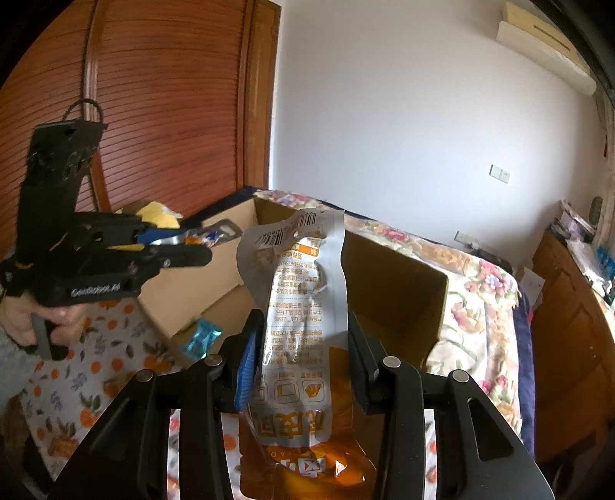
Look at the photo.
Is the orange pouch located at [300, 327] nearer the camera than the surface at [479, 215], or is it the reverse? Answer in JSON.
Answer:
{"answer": "orange pouch located at [300, 327]"}
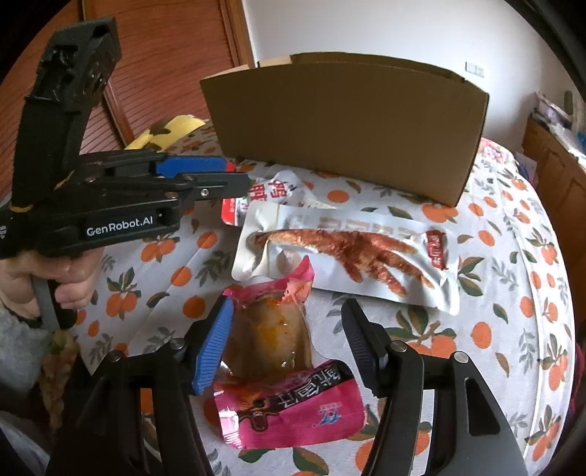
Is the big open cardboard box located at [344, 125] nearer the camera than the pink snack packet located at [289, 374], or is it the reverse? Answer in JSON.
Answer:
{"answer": "pink snack packet"}
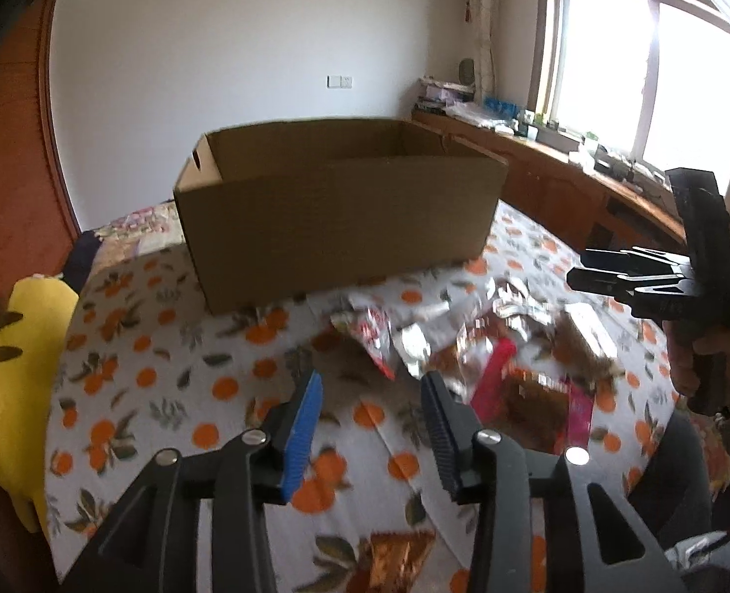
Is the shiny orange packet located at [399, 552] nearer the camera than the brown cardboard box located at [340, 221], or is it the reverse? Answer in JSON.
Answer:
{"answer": "shiny orange packet"}
